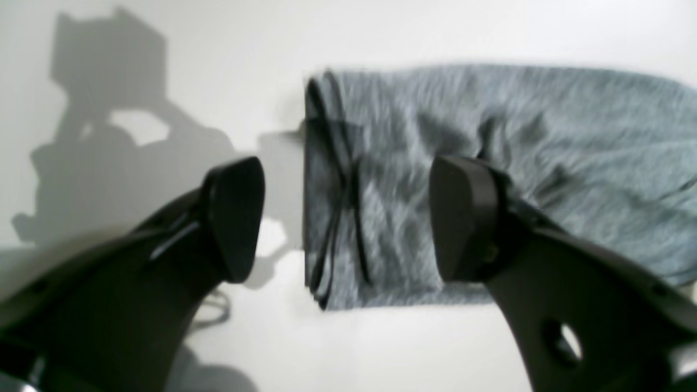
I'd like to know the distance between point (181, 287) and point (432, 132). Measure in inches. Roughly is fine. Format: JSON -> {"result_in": 6}
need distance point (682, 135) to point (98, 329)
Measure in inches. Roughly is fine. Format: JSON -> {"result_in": 15}
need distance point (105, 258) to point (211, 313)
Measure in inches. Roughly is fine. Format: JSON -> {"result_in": 5}
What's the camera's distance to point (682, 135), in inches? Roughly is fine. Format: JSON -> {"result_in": 9}
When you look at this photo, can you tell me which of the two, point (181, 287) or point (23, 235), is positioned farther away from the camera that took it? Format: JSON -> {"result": "point (23, 235)"}
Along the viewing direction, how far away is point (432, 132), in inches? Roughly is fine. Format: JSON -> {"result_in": 7}
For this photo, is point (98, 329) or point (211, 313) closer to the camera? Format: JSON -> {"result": "point (98, 329)"}
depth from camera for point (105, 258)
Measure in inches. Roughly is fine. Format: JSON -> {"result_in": 2}
